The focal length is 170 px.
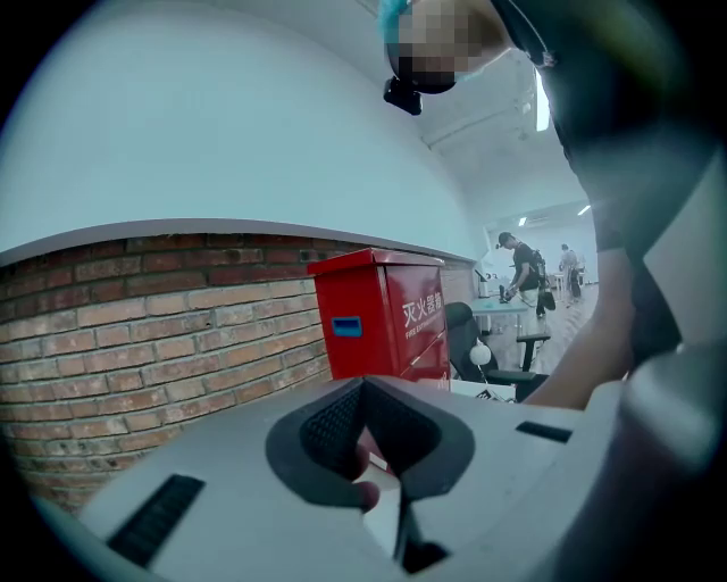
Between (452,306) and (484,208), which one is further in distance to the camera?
(484,208)

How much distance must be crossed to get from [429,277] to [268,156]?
56.5cm

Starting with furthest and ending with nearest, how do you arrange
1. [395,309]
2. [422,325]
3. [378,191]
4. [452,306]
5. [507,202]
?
[507,202] > [452,306] > [378,191] > [422,325] > [395,309]

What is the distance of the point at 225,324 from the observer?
1.317ft

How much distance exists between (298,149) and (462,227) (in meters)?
2.113

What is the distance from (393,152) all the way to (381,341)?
1154 millimetres

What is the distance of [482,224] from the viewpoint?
2.400 meters

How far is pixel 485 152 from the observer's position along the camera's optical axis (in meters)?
1.754

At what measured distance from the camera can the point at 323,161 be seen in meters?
0.515

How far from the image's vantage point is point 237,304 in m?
0.431

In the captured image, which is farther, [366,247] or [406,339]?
[366,247]

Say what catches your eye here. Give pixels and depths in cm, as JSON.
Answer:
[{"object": "box", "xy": [381, 314], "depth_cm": 27.0}]

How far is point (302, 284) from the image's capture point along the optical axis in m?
0.584

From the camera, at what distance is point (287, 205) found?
1.391 feet

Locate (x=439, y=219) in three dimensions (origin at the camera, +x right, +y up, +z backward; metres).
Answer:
(0.639, 0.600, -1.289)

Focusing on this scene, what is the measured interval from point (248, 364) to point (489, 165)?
3.622 meters

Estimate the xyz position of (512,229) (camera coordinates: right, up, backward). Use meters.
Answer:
(2.853, 1.196, -2.513)

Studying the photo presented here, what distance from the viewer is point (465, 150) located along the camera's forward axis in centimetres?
176.3
